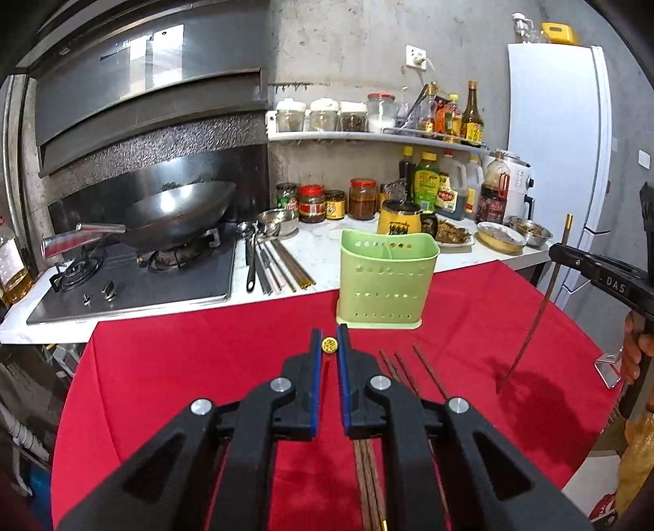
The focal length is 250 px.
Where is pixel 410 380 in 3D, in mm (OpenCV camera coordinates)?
(111, 138, 298)

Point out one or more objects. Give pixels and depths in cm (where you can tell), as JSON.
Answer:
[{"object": "wok", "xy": [180, 213]}, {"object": "white fridge", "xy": [560, 143]}, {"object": "stove", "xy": [135, 278], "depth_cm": 48.9}, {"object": "green perforated utensil holder", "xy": [386, 280], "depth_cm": 34.0}, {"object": "red cloth", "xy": [204, 368], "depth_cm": 31.0}]

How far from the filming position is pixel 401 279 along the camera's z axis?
0.338 m

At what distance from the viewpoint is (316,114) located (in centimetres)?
59.1

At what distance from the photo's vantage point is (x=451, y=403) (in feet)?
0.216

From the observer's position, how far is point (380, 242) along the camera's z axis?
1.306 ft

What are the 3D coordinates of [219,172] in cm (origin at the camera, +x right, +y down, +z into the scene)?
(-32.9, -31.7, 68.3)

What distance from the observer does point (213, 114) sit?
1.803ft

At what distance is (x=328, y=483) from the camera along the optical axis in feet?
0.625

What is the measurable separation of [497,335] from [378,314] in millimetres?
225

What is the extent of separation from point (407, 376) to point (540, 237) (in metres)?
0.789

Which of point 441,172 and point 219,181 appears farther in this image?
point 441,172

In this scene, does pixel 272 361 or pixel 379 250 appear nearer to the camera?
pixel 272 361

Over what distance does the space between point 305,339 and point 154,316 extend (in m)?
0.294

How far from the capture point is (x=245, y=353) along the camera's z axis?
341 millimetres

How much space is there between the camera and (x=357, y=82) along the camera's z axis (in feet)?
2.071

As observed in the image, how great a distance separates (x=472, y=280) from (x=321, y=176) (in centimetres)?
55.9

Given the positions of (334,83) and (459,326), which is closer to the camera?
(459,326)
